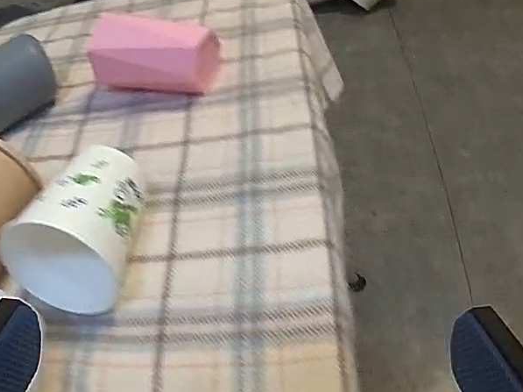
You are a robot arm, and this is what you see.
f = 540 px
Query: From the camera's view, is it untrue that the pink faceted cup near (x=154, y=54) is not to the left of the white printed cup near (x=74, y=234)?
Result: no
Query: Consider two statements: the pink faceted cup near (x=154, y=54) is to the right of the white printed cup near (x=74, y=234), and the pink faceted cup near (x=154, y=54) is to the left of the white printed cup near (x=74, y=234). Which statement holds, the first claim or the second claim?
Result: the first claim
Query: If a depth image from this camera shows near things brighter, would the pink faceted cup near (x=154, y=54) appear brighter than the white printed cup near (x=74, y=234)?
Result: no
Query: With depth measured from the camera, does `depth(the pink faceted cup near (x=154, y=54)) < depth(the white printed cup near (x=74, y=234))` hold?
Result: no
